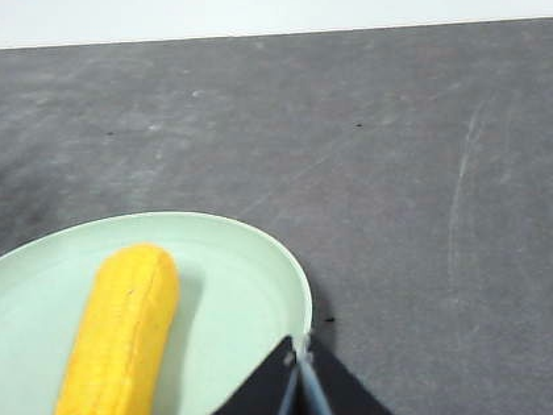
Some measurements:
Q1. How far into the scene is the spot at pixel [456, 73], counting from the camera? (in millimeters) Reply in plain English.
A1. It's 597 mm away.

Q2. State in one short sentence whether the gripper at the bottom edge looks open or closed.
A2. The gripper looks closed, with its dark finger tips close together.

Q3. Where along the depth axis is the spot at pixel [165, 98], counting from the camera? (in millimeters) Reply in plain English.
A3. Its depth is about 625 mm.

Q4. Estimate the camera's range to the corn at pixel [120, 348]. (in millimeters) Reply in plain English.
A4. It's 257 mm away.

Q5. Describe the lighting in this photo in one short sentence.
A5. The scene is evenly lit with soft, diffuse light.

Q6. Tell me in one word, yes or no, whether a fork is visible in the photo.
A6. No

